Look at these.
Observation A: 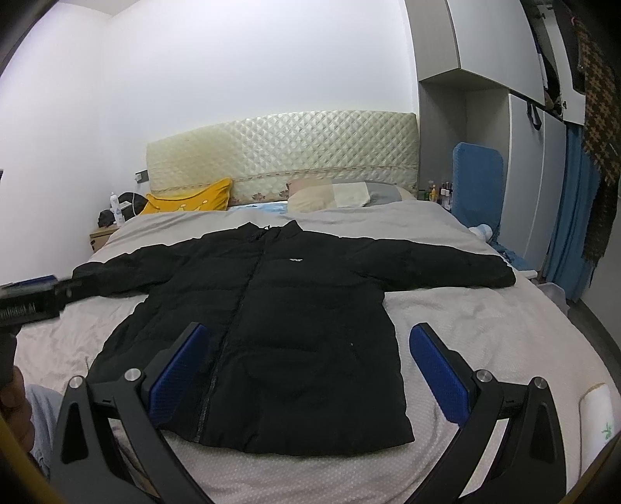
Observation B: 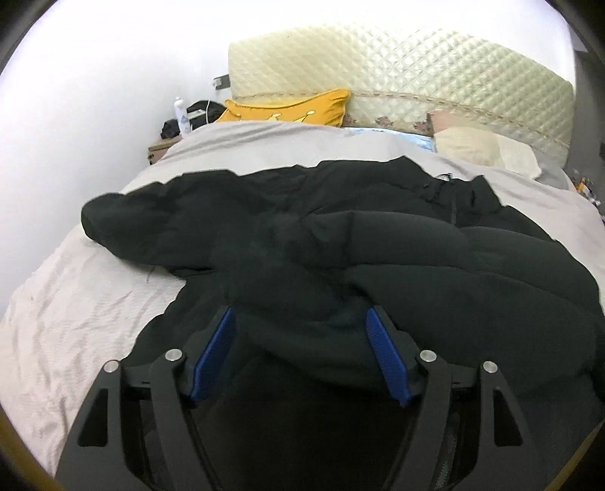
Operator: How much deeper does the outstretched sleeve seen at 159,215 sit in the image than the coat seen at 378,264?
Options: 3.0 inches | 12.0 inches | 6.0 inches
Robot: 6.0 inches
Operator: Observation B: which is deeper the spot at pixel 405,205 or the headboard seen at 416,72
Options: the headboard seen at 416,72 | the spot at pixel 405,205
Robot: the headboard seen at 416,72
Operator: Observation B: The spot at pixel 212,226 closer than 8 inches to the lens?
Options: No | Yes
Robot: No
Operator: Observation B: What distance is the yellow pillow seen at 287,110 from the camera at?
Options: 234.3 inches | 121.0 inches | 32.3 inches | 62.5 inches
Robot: 32.3 inches
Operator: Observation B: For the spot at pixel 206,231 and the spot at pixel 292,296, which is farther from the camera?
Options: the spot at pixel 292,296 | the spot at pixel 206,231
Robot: the spot at pixel 206,231
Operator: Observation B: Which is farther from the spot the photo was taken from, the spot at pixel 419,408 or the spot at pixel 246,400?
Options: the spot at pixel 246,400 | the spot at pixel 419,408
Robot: the spot at pixel 246,400
